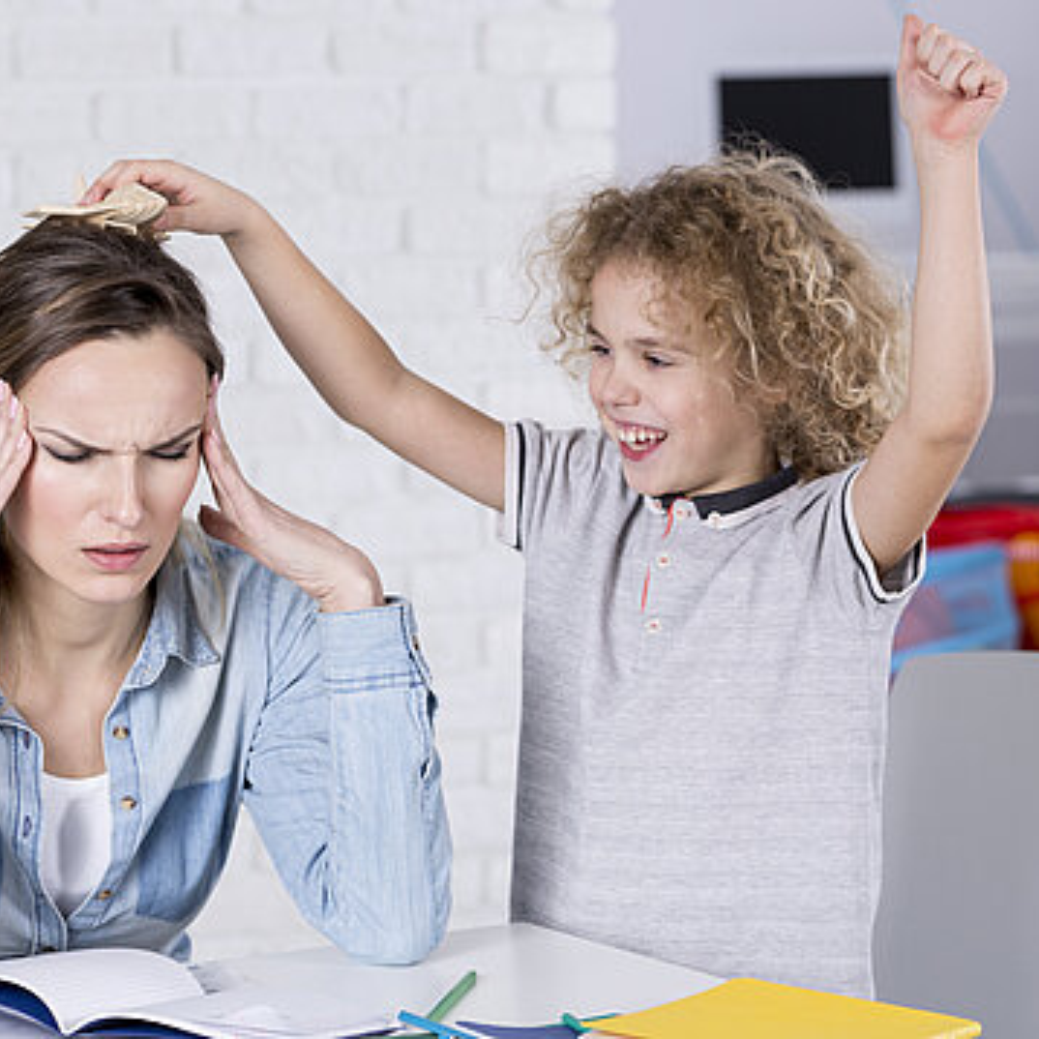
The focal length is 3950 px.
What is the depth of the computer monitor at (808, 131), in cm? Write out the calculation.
Edge pixels: (717, 134), (895, 132)
Physical span ≈ 37.2 cm
Span in pixels = √((895 − 717)² + (134 − 132)²) = 178 px
Distance = focal length × physical span ÷ span in pixels = 3950 × 37.2 ÷ 178 = 825.5 cm
